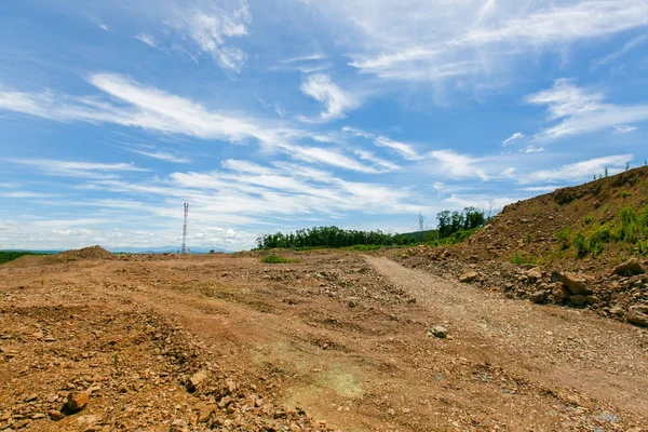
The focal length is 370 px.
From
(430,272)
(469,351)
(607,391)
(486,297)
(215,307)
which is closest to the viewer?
(607,391)

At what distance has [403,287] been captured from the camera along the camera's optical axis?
1162cm

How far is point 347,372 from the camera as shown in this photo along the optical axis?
18.3 feet

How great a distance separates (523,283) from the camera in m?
11.4

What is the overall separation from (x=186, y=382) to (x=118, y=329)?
2.23 m

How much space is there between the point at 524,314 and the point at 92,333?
9.32m

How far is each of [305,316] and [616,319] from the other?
705 centimetres

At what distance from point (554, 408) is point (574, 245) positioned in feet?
35.3

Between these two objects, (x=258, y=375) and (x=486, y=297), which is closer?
(x=258, y=375)

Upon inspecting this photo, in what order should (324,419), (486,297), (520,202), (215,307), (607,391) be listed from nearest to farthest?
(324,419)
(607,391)
(215,307)
(486,297)
(520,202)

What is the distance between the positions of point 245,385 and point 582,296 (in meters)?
8.82

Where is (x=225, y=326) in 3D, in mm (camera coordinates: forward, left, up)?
(6812, 1842, -2064)

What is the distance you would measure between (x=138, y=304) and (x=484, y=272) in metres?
11.7

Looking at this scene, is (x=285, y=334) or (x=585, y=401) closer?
(x=585, y=401)

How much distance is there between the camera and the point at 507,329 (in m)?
7.88

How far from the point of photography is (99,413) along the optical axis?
14.0ft

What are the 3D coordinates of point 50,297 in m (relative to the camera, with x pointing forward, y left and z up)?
(7.80, 5.84, -1.74)

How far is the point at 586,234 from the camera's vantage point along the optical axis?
13.4 m

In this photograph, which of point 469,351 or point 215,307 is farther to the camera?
point 215,307

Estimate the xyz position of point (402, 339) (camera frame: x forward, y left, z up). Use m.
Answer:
(6.99, -1.50, -2.36)

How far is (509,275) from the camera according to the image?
40.8ft

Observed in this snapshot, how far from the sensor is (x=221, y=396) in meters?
4.73

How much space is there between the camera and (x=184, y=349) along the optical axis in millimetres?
5816
